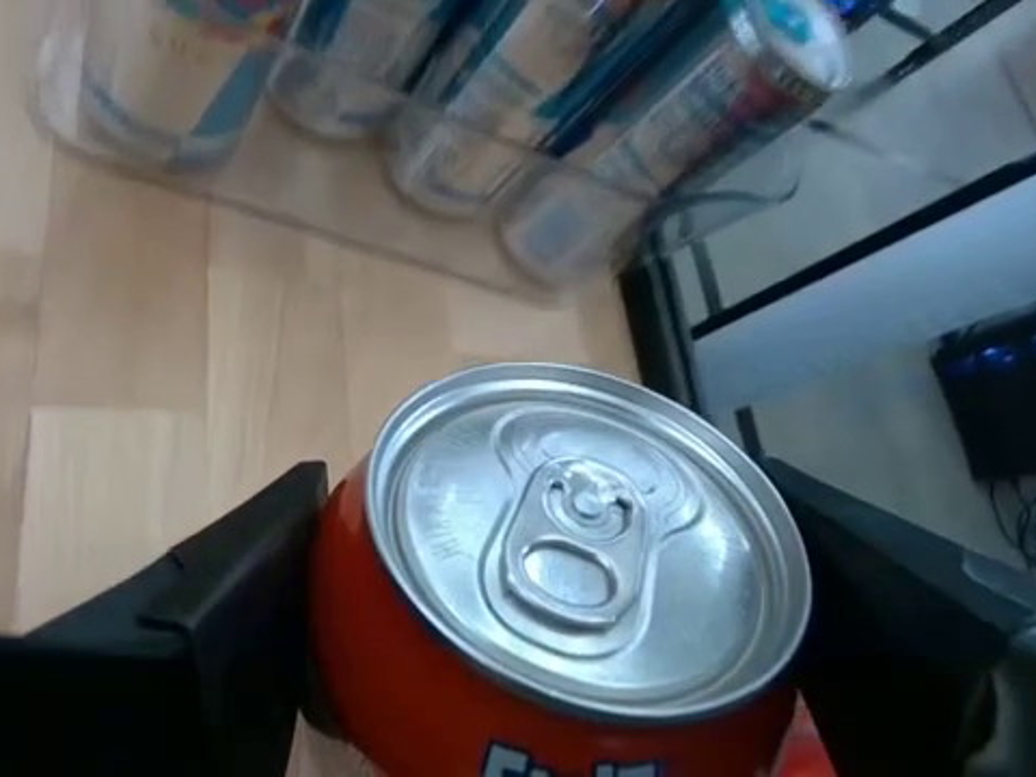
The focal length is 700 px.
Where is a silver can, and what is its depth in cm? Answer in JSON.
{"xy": [590, 547], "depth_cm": 7.9}
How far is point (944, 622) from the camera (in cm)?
6.8
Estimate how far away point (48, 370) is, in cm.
19.5
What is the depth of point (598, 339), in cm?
31.9
